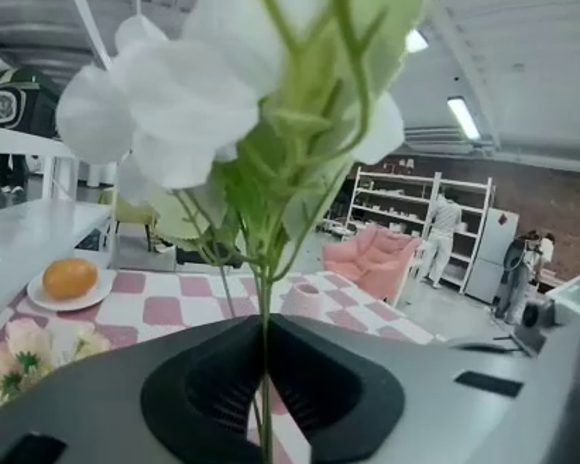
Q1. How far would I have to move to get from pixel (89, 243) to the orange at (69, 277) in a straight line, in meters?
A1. 1.901 m.

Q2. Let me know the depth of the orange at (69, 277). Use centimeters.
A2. 22.8 cm.

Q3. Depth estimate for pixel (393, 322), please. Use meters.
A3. 0.468 m.

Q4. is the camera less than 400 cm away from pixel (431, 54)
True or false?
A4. True.

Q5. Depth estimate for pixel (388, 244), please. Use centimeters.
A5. 200.8 cm.

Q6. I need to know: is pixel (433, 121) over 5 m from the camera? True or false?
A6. False.

